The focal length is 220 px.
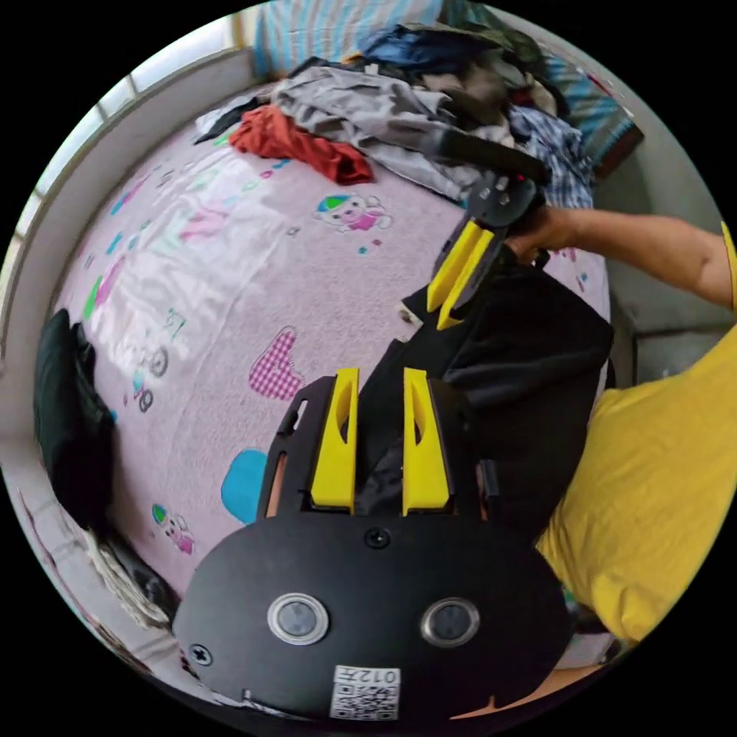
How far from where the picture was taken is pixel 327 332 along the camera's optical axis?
0.352 meters

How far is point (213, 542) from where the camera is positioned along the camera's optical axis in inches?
11.84

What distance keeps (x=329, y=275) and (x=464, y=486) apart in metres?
0.390

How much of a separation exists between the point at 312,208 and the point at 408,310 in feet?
1.057

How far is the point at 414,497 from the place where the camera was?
6.3 centimetres

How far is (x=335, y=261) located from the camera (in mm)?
371

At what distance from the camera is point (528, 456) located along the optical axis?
11.27 inches

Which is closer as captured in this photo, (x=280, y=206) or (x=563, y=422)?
(x=563, y=422)

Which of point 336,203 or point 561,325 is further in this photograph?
point 336,203

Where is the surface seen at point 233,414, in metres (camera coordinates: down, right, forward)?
(0.066, -0.242, 0.333)

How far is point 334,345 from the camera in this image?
1.149 ft

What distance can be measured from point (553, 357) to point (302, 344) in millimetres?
439

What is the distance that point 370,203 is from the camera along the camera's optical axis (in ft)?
1.296

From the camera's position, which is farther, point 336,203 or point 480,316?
point 336,203

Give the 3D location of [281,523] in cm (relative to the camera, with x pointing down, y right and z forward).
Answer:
(4.1, -2.5, 4.9)

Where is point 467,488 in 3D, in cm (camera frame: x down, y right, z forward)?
(3.8, 3.3, 6.4)

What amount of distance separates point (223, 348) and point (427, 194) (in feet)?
1.889

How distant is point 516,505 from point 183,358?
26.43 inches

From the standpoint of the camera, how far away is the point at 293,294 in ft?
1.173

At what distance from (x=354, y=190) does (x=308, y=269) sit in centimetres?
25.3

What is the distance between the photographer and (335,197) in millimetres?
393
